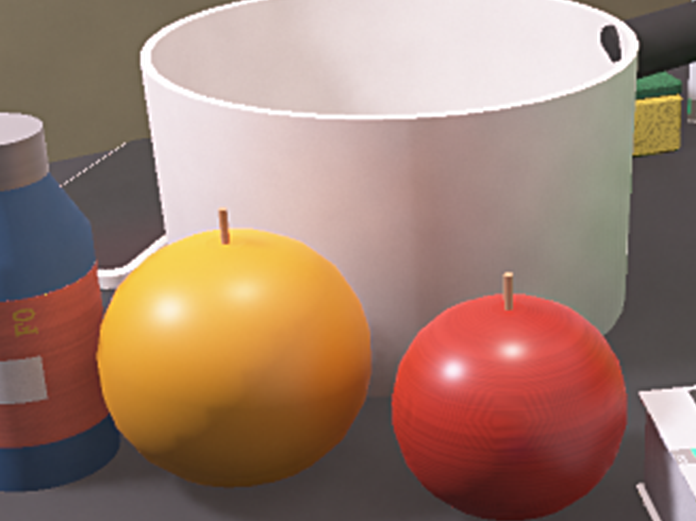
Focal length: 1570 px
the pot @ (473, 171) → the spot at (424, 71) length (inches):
6.4
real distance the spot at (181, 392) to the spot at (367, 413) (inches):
3.6
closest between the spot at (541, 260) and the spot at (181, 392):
spot at (181, 392)
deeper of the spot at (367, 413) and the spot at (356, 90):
spot at (356, 90)
